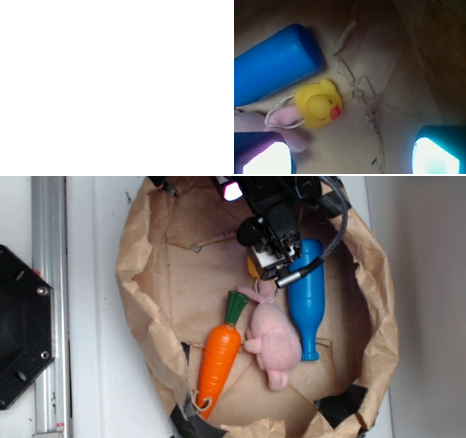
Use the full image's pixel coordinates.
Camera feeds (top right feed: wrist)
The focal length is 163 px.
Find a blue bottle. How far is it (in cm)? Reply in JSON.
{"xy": [263, 80], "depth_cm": 10.1}
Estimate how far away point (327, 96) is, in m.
0.106
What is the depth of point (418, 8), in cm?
9.9
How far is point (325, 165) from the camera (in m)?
0.135
